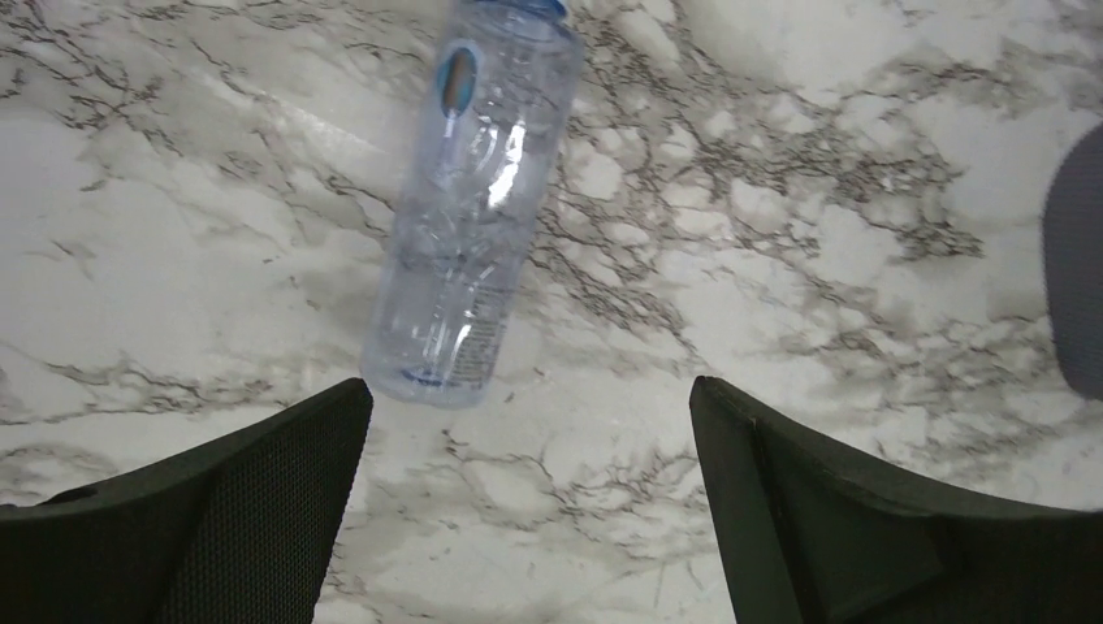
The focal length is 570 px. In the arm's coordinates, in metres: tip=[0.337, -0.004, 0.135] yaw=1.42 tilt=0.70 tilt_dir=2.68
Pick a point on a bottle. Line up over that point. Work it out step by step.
Bottle: at (492, 61)
Where the gripper would land: (470, 301)
Offset right in the image ≈ 0.008 m
Offset up in the image ≈ 0.102 m
Image right, in the arm's axes = (cos(yaw), sin(yaw)) = (cos(1.42), sin(1.42)) = (0.150, 0.989)
Image up, in the arm's axes = (-sin(yaw), cos(yaw)) = (-0.989, 0.150)
Move = offset right * image right + offset up * image up = 0.008 * (0.150, 0.989) + 0.102 * (-0.989, 0.150) = (-0.100, 0.023) m
Target = tip + move = (0.337, -0.004) + (-0.100, 0.023) = (0.237, 0.019) m
Distance to move = sqrt((-0.100)^2 + 0.023^2) = 0.103 m
Lined up before moving (within 0.02 m)? 0.103 >= 0.02, so no
